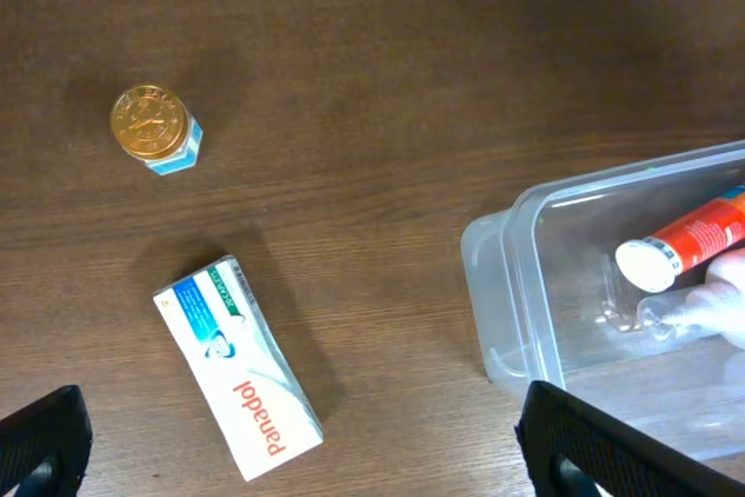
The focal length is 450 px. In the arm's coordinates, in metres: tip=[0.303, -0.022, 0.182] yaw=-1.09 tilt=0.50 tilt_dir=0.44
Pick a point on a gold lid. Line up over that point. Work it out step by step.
Gold lid: pixel (149, 115)
Spot straight below the gripper: (299, 316)
Error right in the image ≈ -0.080 m
Error up in the image ≈ 0.110 m
Image right, in the arm's axes = (cos(yaw), sin(yaw)) = (cos(-1.09), sin(-1.09)) = (0.462, -0.887)
Image up, in the arm's axes = (-sin(yaw), cos(yaw)) = (0.887, 0.462)
Move = error right · image right + error up · image up = -0.080 · (0.462, -0.887) + 0.110 · (0.887, 0.462) = (0.061, 0.122) m
New position = tip + move = (0.303, -0.022) + (0.061, 0.122) = (0.364, 0.100) m
Length of the move = √(0.061² + 0.122²) = 0.136 m
Lined up to begin with (within 0.02 m)? 0.136 ≥ 0.02, so no
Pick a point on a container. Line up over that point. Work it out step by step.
Container: pixel (581, 330)
Spot straight below the gripper: (299, 316)
Error right in the image ≈ 0.186 m
Error up in the image ≈ -0.009 m
Image right, in the arm's axes = (cos(yaw), sin(yaw)) = (cos(-1.09), sin(-1.09)) = (0.462, -0.887)
Image up, in the arm's axes = (-sin(yaw), cos(yaw)) = (0.887, 0.462)
Move = error right · image right + error up · image up = 0.186 · (0.462, -0.887) + (-0.009) · (0.887, 0.462) = (0.078, -0.169) m
New position = tip + move = (0.303, -0.022) + (0.078, -0.169) = (0.381, -0.191) m
Length of the move = √(0.078² + (-0.169)²) = 0.186 m
Lined up to begin with (within 0.02 m)? 0.186 ≥ 0.02, so no
